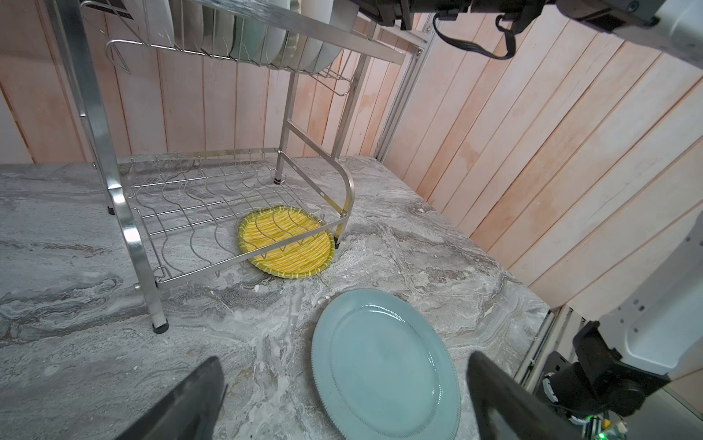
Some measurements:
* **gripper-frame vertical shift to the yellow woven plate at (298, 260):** 16.0 centimeters down
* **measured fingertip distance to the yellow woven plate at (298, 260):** 35.6 centimeters
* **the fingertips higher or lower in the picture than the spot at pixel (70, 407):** higher
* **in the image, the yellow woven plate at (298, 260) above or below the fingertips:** above
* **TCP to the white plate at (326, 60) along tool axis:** 29.0 centimeters
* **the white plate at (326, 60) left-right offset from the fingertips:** 1.8 centimeters to the left
